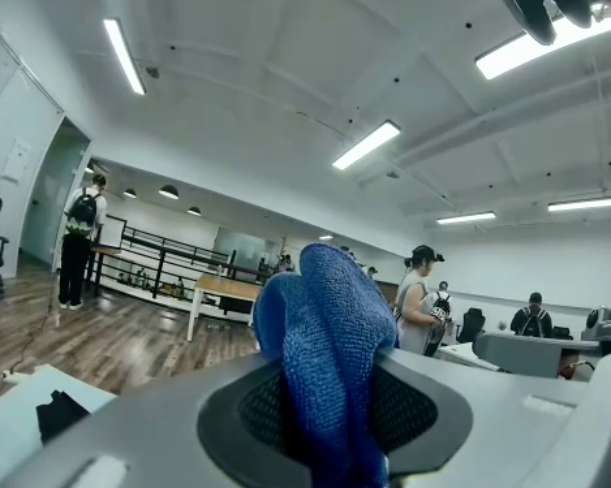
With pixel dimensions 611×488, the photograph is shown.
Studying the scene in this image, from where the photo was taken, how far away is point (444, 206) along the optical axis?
149.52 inches

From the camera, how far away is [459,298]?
3.977m

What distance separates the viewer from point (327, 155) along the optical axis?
3.762 meters

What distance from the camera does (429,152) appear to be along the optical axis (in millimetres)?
2551

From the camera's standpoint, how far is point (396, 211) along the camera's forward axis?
474.6 centimetres

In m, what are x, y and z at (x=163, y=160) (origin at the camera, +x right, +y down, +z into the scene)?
(-2.512, -1.443, 2.996)

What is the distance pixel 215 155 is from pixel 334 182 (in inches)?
95.21

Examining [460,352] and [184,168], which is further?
[184,168]

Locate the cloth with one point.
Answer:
[328, 368]

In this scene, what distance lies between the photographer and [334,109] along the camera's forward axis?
2.683m

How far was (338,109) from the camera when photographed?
8.722ft

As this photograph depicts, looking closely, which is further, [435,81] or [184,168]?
[184,168]

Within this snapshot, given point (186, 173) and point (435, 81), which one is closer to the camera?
point (435, 81)

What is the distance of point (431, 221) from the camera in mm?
4742

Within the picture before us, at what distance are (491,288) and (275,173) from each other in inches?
214.11

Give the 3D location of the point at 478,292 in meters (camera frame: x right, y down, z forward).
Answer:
(4.104, 1.162, 3.542)

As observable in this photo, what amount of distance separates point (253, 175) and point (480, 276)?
18.274 ft

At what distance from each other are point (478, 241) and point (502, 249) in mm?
636
